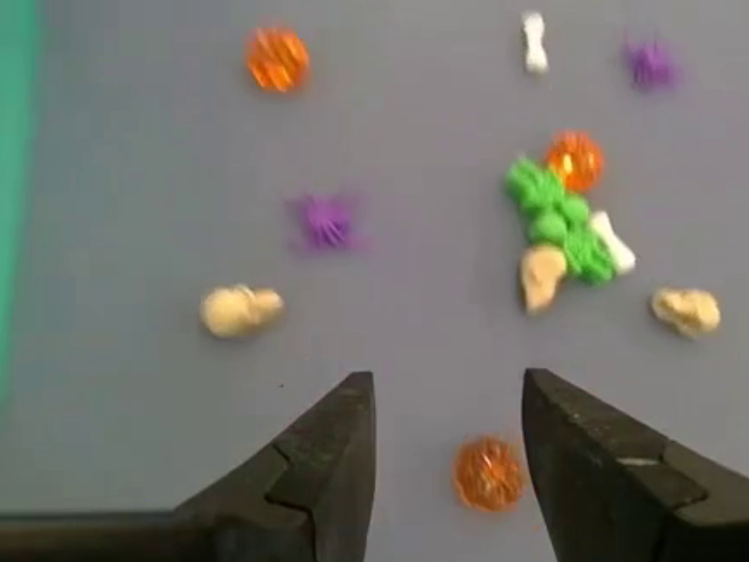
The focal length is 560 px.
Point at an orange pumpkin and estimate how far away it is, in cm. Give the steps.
Position in the image: (490, 472)
Edge pixels: (487, 436), (487, 510)
Apparent span = 510 − 436 = 74 px
True span ≈ 2.4 cm
Distance from the camera = focal length × true span / apparent span = 560 × 2.4 / 74 = 18.2 cm
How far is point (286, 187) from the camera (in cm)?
21.0
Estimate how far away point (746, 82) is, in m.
0.270
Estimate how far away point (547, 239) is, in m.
0.212
